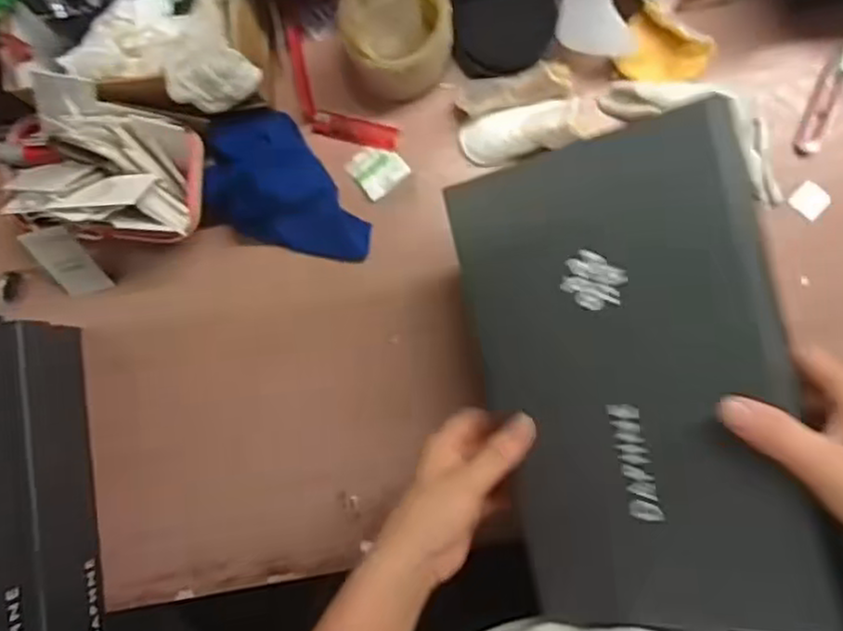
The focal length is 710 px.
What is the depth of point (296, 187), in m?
0.61
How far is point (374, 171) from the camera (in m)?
0.64
